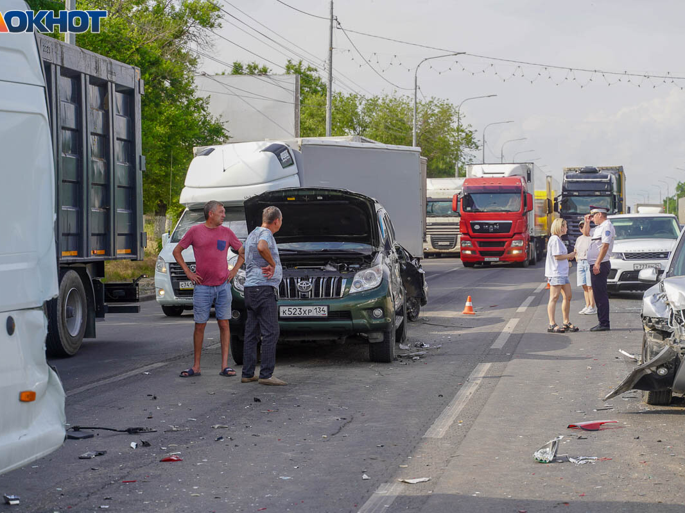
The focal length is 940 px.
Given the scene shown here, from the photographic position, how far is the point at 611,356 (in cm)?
1118

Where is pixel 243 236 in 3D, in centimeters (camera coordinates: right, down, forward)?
(-173, -35, 1635)

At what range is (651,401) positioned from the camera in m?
7.97

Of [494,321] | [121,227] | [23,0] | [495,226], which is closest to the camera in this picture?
[23,0]

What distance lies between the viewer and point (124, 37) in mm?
32508

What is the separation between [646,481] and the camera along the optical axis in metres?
5.63

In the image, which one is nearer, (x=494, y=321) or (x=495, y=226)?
(x=494, y=321)

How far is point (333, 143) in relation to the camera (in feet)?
62.0

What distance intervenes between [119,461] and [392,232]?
23.3 ft

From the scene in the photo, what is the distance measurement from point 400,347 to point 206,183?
6.31 meters

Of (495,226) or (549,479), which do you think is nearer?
(549,479)

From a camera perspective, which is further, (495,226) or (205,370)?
(495,226)

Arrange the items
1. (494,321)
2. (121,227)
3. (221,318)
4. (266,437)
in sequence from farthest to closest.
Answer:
(494,321) → (121,227) → (221,318) → (266,437)

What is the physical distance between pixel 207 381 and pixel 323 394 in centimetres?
145

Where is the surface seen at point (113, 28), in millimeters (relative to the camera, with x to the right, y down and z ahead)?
(-7608, -7597, 31133)

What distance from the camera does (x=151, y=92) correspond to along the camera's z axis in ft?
120

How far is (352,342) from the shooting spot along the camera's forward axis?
38.9 feet

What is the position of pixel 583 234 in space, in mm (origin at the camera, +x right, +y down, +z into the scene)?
(3884, -357, 15114)

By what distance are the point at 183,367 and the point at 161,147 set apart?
2448 centimetres

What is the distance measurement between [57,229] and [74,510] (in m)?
6.32

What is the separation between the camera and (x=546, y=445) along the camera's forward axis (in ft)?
21.4

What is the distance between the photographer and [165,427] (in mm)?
7320

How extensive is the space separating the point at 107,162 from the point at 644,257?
11424 mm
